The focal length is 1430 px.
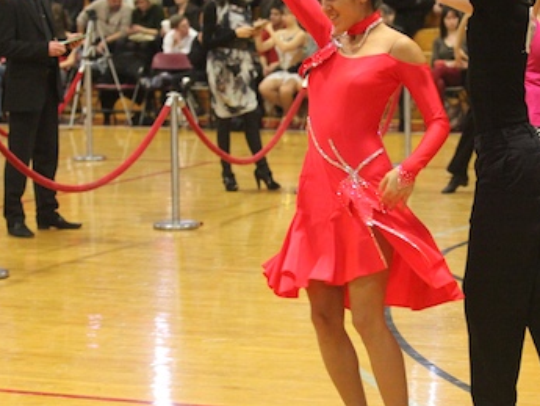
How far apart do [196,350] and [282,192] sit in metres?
5.27

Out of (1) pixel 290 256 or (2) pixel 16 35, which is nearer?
(1) pixel 290 256

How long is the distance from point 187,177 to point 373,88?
8.28 m

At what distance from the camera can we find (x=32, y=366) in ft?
21.8

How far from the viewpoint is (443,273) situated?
4.77 meters

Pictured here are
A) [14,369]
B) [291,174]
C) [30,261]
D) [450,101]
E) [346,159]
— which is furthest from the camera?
[450,101]

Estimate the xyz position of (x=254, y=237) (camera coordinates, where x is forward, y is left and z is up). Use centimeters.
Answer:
(998, 11, -24)

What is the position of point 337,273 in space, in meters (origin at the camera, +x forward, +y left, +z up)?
(4.77, -0.22, -0.23)

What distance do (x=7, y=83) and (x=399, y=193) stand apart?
5.92 metres

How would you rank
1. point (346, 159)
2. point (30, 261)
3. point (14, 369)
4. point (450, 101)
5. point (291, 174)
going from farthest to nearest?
point (450, 101)
point (291, 174)
point (30, 261)
point (14, 369)
point (346, 159)

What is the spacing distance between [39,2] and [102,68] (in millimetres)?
7903

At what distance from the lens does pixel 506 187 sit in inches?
190

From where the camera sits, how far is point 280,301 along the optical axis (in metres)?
7.93

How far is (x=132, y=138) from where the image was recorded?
1647cm

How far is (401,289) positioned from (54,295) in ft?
12.4

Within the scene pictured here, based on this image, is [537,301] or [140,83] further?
[140,83]

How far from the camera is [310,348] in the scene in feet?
22.5

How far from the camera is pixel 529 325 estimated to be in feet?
16.2

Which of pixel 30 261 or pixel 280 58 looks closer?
pixel 30 261

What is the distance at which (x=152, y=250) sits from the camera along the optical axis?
962 centimetres

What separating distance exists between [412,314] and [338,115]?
9.60 feet

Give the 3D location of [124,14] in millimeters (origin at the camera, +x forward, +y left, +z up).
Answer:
(18490, 1855, 2399)

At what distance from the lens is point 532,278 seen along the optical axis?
486 cm
